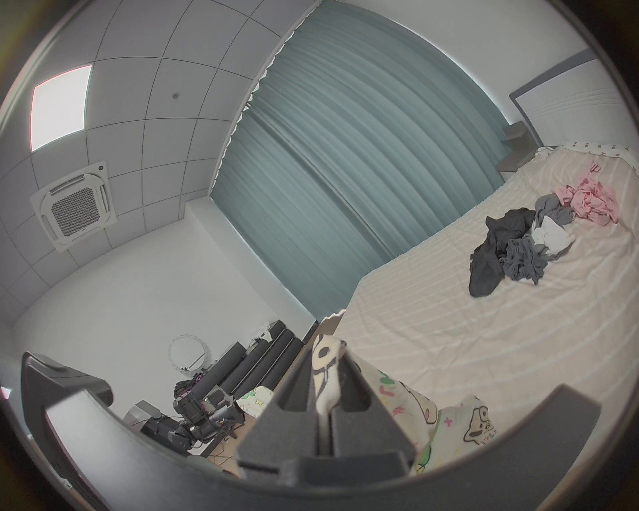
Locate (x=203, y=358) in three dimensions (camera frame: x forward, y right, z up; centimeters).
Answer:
(174.2, -148.8, -131.9)

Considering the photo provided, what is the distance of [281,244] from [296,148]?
4.083 ft

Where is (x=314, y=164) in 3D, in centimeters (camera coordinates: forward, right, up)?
(166.5, -5.4, 95.3)

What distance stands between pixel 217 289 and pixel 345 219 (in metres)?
2.056

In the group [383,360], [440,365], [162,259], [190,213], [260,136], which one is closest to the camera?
[440,365]

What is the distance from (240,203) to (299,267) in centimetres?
131.3

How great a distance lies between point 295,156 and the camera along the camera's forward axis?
5.588ft

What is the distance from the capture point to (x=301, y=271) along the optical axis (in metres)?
2.393

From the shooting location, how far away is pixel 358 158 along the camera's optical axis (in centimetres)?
145.5

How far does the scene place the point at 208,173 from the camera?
2.233 meters

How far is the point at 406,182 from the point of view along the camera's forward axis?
1368 millimetres

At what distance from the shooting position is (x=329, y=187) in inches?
66.99

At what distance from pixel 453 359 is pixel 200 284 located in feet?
9.165

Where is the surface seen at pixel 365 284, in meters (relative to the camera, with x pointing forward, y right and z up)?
(1.486, 0.414, -0.255)

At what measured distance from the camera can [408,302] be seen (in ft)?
2.702

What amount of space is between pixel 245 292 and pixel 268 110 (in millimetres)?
2460

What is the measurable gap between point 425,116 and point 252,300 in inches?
117.51

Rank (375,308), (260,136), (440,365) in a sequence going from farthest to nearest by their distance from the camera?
(260,136), (375,308), (440,365)

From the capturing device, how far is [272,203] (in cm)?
212.0

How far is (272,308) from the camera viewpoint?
7.966 feet

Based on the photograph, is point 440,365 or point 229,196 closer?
point 440,365

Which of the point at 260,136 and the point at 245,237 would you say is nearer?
the point at 260,136
